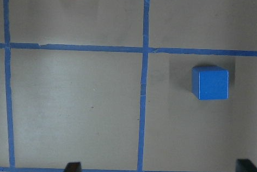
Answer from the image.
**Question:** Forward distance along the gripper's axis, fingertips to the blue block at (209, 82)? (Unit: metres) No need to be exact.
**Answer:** 0.26 m

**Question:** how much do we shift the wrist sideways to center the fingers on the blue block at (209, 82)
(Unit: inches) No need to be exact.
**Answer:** Right by 4 in

